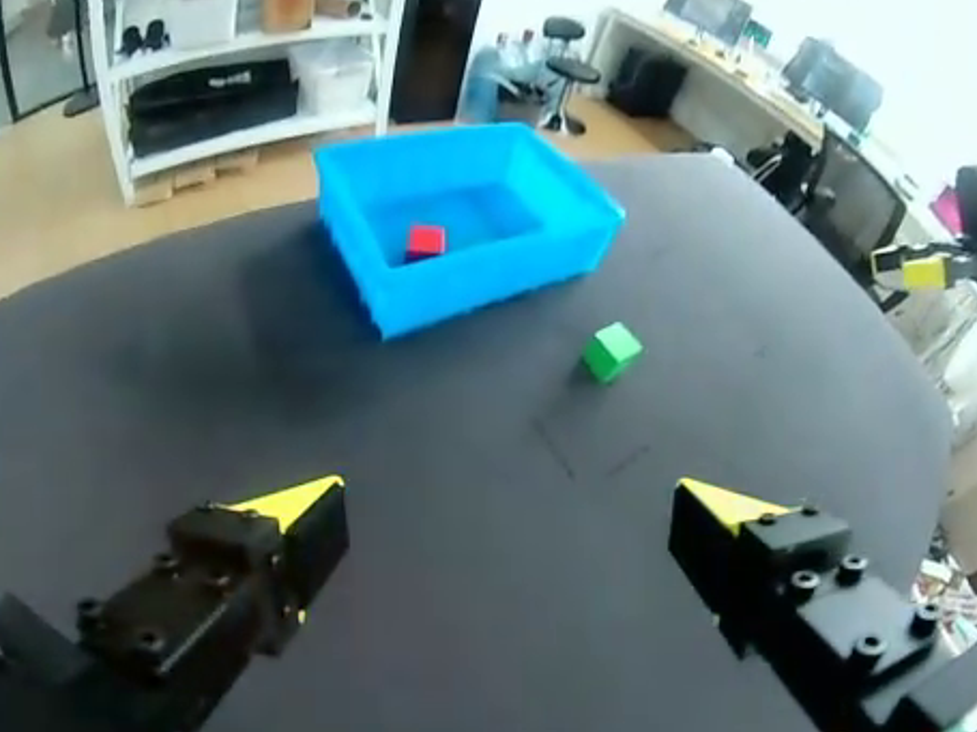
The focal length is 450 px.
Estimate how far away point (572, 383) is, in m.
0.338
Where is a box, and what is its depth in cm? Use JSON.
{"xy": [488, 275], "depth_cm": 33.4}
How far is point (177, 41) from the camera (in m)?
0.951
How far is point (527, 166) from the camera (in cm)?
45.6
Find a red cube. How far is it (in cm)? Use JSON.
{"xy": [426, 241], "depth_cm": 34.9}
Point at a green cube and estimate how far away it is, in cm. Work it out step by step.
Position in the image: (610, 350)
Edge pixels: (587, 375), (630, 332)
Size in the image = √((630 − 587)² + (375 − 332)²) = 61 px
Actual size ≈ 4.7 cm
Depth = focal length × actual size ÷ size in the image = 450 × 4.7 ÷ 61 = 34.7 cm
